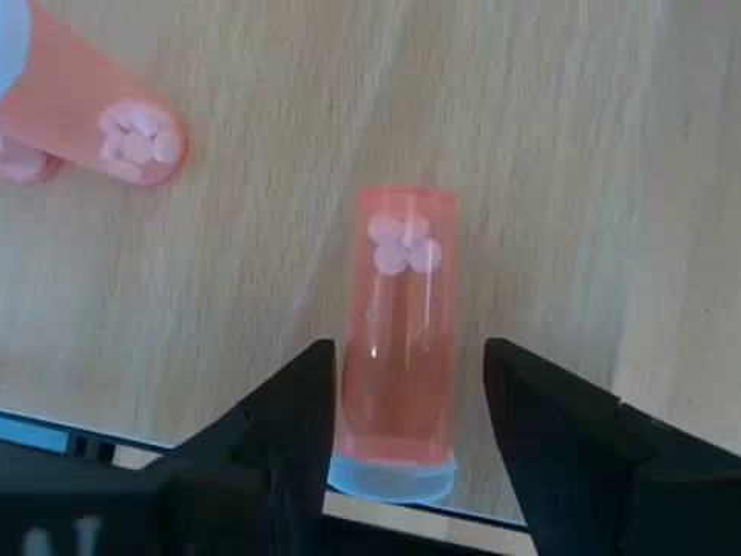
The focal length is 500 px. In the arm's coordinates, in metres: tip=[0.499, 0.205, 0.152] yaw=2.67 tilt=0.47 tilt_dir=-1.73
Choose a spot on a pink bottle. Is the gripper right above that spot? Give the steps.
Pink bottle: at (399, 323)
Spot straight below the gripper: (413, 361)
Offset right in the image ≈ -0.003 m
Offset up in the image ≈ 0.008 m
Image right, in the arm's axes = (cos(yaw), sin(yaw)) = (cos(2.67), sin(2.67)) = (-0.891, 0.454)
Image up, in the arm's axes = (-sin(yaw), cos(yaw)) = (-0.454, -0.891)
Move = offset right × image right + offset up × image up = -0.003 × (-0.891, 0.454) + 0.008 × (-0.454, -0.891) = (-0.001, -0.008) m
New position = tip + move = (0.499, 0.205) + (-0.001, -0.008) = (0.498, 0.197) m
Distance to move = √((-0.001)² + (-0.008)²) = 0.008 m
Lined up (within 0.02 m)? 0.008 < 0.02, so yes
